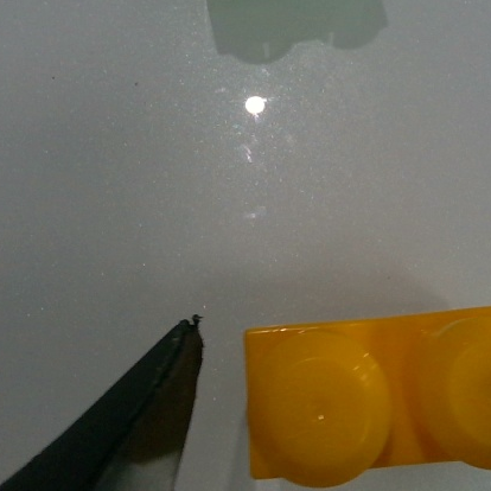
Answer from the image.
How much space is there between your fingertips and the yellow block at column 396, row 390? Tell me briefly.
The distance from the fingertips to the yellow block at column 396, row 390 is 1.8 centimetres.

